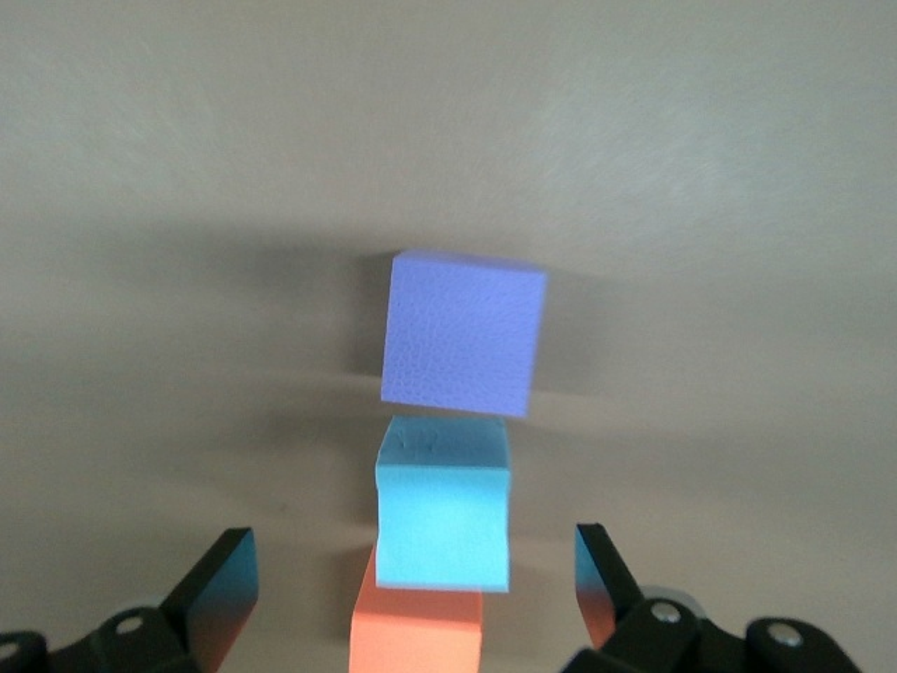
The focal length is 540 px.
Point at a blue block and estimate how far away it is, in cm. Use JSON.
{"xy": [442, 519], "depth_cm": 22.2}
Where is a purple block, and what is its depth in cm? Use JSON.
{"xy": [463, 334], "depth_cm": 22.1}
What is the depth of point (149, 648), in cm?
9.6
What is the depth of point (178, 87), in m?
0.257
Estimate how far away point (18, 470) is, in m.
0.311
